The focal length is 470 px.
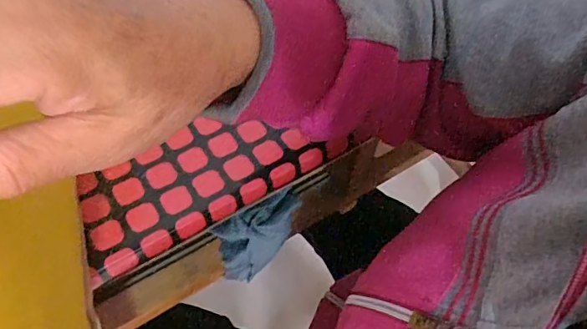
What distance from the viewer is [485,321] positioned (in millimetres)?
227

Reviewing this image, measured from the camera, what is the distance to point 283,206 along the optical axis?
1.601 feet

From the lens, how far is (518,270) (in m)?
0.225

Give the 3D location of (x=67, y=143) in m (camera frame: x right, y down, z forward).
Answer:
(-0.073, -0.007, 0.152)

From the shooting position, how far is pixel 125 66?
0.147 meters

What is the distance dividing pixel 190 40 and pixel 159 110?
0.094ft

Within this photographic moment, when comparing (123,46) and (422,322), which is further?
(422,322)

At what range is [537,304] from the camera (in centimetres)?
21.1

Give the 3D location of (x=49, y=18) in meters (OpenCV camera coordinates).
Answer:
(-0.068, -0.040, 0.130)

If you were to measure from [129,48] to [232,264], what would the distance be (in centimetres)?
37.5

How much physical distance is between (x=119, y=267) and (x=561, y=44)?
0.298 m

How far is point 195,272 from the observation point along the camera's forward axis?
0.481m

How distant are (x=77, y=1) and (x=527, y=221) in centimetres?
21.1

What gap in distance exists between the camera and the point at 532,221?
0.733ft

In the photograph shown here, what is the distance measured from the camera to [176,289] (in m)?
0.478

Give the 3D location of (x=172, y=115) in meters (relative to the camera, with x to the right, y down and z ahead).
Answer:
(-0.044, -0.018, 0.172)

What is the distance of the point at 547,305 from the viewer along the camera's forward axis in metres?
0.206

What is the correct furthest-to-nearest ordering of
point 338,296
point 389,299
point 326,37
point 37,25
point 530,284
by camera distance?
point 338,296 → point 389,299 → point 326,37 → point 530,284 → point 37,25

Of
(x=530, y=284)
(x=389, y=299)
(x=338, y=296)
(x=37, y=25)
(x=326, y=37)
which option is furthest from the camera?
(x=338, y=296)

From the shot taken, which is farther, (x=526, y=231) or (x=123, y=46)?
(x=526, y=231)

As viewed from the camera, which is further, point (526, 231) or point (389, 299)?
point (389, 299)

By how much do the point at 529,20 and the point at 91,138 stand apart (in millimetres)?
240

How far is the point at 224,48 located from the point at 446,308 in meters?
0.175
